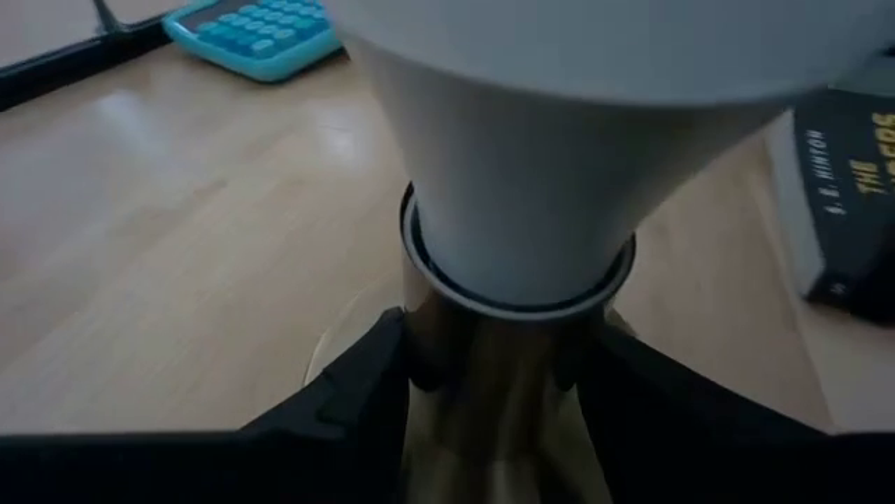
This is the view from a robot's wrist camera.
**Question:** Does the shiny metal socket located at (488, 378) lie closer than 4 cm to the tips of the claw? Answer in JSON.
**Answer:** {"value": true}

